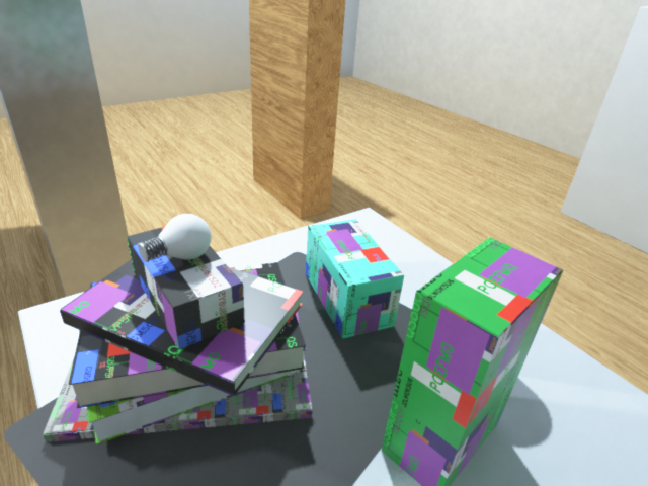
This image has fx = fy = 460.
| the bulb at pixel column 178, row 239 distance to camera (centimetres) | 36 |
| the box at pixel column 464, row 357 distance to camera (centimetres) | 29 |
| pixel column 154, row 360 distance to camera (centimetres) | 37 |
| pixel column 214, row 403 distance to camera (centimetres) | 41 |
